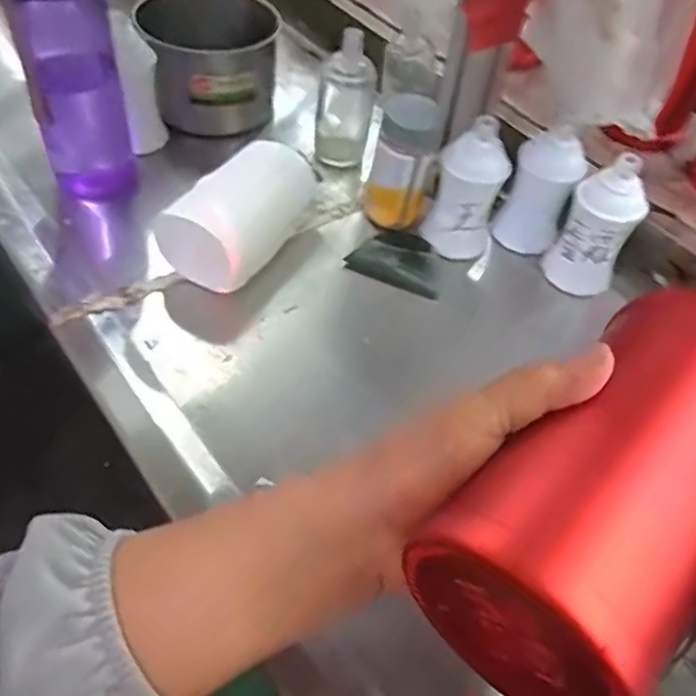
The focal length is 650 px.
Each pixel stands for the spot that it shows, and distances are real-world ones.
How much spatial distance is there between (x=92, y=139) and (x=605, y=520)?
19.76 inches

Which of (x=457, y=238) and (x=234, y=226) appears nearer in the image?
(x=234, y=226)

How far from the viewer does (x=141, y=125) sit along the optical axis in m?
0.62

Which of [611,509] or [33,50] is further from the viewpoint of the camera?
[33,50]

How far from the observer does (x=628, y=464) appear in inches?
9.47

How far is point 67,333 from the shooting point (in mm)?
482

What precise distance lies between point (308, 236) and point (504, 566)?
1.366 ft

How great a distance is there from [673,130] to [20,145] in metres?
0.89

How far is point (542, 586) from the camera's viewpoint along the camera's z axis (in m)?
0.21

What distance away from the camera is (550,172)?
550 millimetres

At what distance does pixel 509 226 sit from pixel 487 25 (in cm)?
16.9

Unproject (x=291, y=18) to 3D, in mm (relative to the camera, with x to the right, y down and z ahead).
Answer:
(-74, -431, 854)

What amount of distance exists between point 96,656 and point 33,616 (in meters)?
0.03

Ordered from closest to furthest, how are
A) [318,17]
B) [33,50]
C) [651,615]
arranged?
[651,615] < [33,50] < [318,17]

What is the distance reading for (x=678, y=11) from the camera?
0.41 meters

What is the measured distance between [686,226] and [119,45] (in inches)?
20.55

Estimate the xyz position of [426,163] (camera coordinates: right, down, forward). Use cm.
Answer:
(6.5, -15.4, 54.3)

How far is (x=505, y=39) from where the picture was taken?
1.741ft

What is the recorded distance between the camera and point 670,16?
40.8cm

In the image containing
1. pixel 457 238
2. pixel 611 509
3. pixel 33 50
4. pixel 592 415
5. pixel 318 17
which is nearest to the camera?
pixel 611 509

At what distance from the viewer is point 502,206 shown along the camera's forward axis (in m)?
0.60

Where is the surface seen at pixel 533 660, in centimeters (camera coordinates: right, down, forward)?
(6.4, 10.8, 22.5)
